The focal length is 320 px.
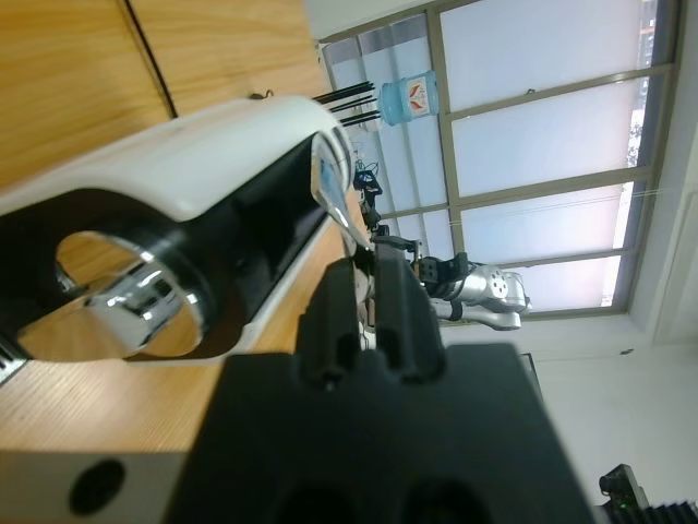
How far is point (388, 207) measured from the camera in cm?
270.4

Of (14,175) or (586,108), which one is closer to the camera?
(14,175)

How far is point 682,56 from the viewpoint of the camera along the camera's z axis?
1756mm

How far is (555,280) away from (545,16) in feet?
6.022

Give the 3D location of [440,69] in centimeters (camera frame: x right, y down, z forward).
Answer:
(55.5, -141.4, 214.0)

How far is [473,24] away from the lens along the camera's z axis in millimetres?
1986

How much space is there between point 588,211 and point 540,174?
1.528ft

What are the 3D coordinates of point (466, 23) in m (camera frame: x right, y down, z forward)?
(0.682, -1.609, 1.991)

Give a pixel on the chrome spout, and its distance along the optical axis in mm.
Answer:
(131, 296), 119 mm

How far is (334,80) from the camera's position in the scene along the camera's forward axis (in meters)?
2.340

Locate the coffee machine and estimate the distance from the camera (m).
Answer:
(196,152), 0.141 m

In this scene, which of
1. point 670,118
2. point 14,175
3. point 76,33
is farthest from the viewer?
point 670,118

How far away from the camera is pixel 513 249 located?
2.644 m

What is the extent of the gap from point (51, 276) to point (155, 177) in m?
0.080

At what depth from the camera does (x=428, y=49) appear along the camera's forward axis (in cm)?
212.3

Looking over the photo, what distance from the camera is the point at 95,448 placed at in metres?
0.263

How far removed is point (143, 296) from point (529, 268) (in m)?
2.993

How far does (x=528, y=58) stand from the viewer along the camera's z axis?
201.1cm

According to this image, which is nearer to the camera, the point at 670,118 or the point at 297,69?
the point at 297,69
